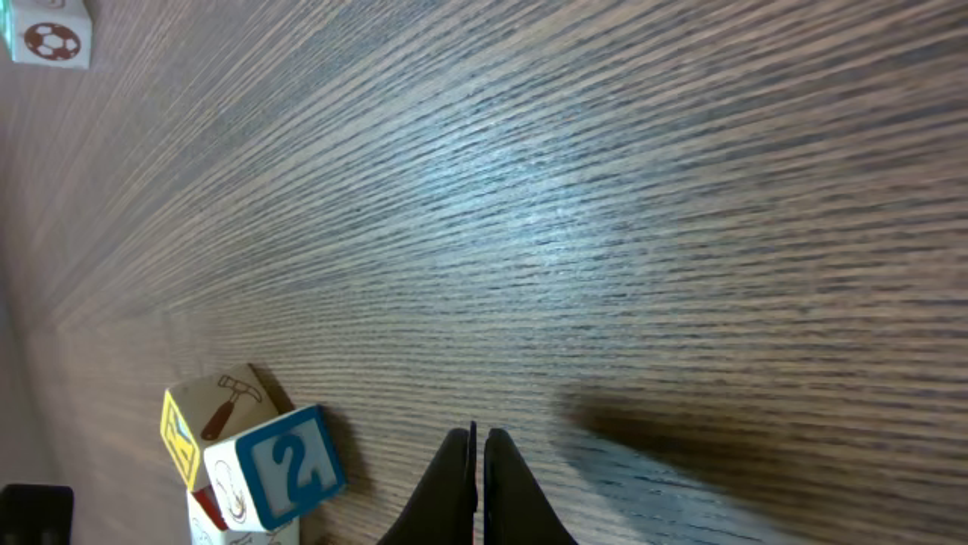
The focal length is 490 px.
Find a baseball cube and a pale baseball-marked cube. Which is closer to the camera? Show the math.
Baseball cube: at (46, 24), depth ≈ 23.5 cm
Pale baseball-marked cube: at (274, 467), depth ≈ 14.9 cm
Comparison: 14.9 < 23.5
Closer: pale baseball-marked cube
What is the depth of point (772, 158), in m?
0.07
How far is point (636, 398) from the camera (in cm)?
9.1
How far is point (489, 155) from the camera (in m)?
0.10
